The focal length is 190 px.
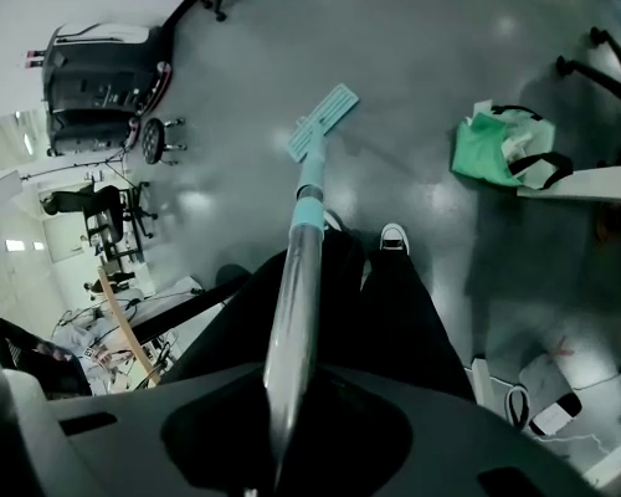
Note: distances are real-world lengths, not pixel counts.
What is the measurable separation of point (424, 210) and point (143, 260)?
338.6cm

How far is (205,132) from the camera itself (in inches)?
39.80

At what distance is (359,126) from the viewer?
65.2 cm

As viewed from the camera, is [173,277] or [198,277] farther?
[173,277]

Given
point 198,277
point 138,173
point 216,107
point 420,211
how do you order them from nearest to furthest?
point 420,211, point 216,107, point 198,277, point 138,173

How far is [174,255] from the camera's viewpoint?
1.604 metres

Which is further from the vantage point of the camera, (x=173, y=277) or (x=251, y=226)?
(x=173, y=277)

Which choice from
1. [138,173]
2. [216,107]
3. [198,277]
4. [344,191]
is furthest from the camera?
[138,173]

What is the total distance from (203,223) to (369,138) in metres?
1.172

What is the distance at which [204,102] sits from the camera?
37.80 inches

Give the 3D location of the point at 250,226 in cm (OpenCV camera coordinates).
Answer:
(-33.6, -12.6, 102.0)

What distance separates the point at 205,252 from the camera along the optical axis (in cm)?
130.5

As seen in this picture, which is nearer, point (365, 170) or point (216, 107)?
point (365, 170)

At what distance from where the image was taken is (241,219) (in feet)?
3.408

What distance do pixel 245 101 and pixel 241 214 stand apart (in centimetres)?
62.5

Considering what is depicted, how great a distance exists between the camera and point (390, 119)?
23.51 inches

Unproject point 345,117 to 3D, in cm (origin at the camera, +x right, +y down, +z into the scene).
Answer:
(14.5, -51.4, 66.5)

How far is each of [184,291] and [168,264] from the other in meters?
0.690

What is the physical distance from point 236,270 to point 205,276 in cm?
44.7

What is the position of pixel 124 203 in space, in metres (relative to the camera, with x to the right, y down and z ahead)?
(-2.028, -0.561, 1.504)

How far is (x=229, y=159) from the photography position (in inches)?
38.33

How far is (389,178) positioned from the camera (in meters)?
0.654

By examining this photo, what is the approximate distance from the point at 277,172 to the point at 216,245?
2.287ft
